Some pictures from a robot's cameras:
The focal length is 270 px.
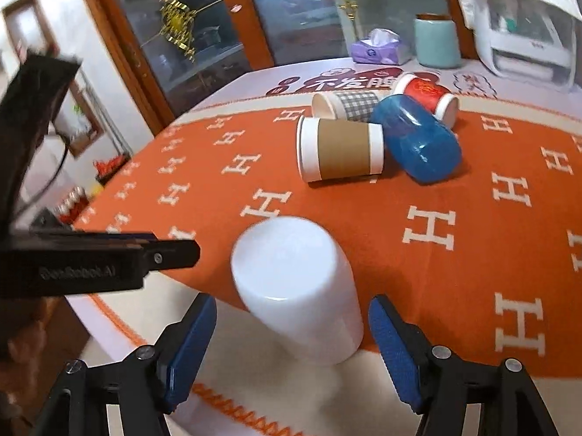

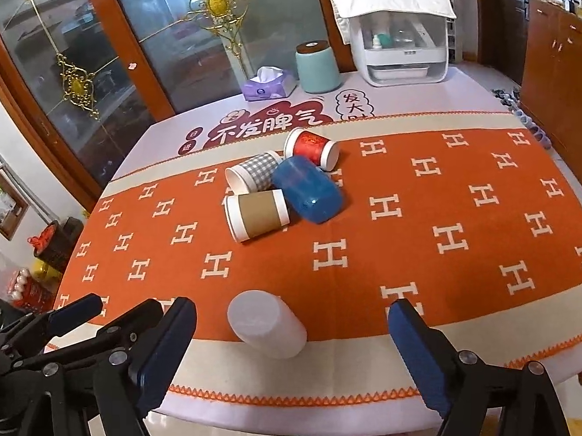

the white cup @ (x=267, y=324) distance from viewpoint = 23.5 centimeters
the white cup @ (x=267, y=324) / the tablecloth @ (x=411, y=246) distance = 22.5 centimeters
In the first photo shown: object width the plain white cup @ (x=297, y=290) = 4.9 centimeters
